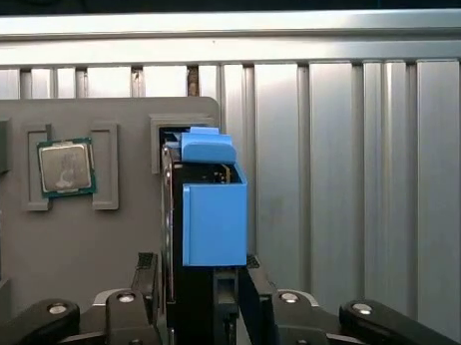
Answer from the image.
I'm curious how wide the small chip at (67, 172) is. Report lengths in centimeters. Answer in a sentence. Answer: The small chip at (67, 172) is roughly 3.4cm across.
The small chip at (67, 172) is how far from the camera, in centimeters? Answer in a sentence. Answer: The small chip at (67, 172) is at a depth of 26.2cm.
